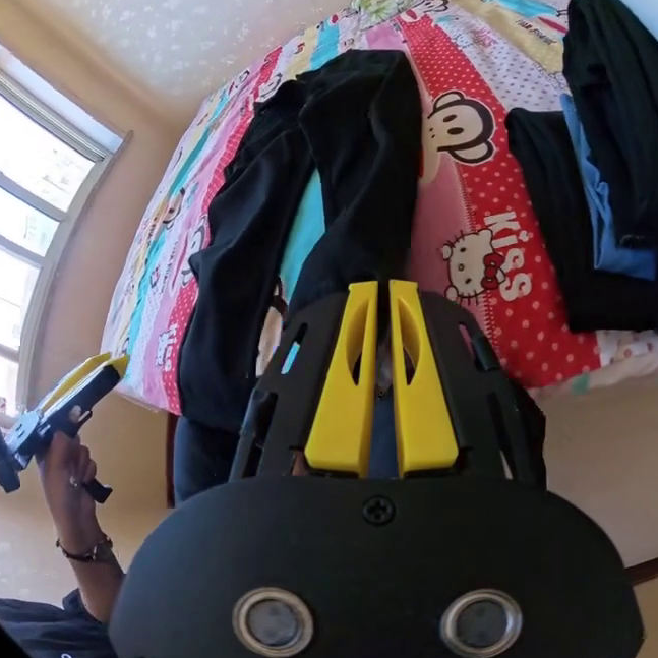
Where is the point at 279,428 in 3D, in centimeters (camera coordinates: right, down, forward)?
(-1.3, 2.5, 7.1)

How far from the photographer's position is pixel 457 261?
27.7 cm

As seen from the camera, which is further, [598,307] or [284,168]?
[284,168]

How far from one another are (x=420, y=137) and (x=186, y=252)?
62.5 cm

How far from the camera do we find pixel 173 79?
115.5 cm

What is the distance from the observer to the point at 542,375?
21.8 centimetres

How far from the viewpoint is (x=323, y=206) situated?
43.2cm

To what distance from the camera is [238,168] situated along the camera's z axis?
23.72 inches

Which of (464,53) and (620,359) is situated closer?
(620,359)

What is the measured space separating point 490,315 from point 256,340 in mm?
314

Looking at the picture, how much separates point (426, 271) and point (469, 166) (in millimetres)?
161

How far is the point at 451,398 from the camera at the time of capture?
7.0 cm

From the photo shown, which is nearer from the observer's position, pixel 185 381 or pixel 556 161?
pixel 556 161

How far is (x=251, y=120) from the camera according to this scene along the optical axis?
0.725 m

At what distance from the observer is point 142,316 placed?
0.755m

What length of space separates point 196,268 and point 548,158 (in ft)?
1.958

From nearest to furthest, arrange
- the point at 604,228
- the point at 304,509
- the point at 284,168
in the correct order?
the point at 304,509 → the point at 604,228 → the point at 284,168

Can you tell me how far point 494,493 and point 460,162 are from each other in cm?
38.8

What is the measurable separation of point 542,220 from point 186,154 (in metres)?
1.349

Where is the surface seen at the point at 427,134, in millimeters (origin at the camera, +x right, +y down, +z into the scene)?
(144, -295, 352)

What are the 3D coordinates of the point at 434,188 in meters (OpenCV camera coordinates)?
(0.133, -0.179, 0.319)

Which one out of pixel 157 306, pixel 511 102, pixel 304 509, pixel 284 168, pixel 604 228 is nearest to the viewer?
pixel 304 509

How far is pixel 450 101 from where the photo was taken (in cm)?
34.3
